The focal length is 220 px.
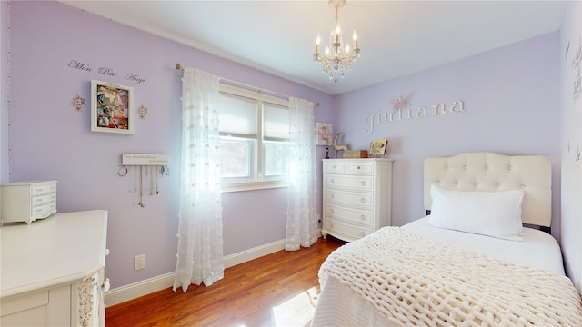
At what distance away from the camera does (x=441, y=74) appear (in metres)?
2.53

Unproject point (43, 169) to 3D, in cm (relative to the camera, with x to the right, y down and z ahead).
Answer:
(-178, 4, 155)

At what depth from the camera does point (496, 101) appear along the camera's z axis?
7.12ft

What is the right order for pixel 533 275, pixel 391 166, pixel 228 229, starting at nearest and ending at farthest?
pixel 533 275
pixel 228 229
pixel 391 166

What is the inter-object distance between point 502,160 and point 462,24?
1.29 m

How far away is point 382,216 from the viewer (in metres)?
2.79

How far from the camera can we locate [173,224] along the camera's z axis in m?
2.10

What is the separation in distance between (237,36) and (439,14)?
171cm

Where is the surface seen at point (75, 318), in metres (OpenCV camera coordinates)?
(-0.65, 0.47, 0.66)

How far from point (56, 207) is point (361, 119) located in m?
3.42

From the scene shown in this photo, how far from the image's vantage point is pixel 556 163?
74.0 inches

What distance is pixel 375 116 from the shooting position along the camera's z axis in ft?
10.3

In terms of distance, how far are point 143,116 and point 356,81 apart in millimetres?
2642

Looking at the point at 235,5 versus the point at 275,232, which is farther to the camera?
the point at 275,232

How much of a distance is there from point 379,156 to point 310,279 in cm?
186

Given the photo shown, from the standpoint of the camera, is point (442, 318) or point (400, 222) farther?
point (400, 222)

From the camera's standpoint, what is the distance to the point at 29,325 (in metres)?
0.60

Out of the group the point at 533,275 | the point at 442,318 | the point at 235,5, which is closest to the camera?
the point at 442,318

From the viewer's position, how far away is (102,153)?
5.76 feet

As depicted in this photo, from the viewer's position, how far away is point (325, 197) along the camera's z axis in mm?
3297

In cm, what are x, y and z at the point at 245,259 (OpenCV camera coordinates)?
(-54, 116, 262)

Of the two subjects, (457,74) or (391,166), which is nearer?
(457,74)

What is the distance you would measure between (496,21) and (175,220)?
131 inches
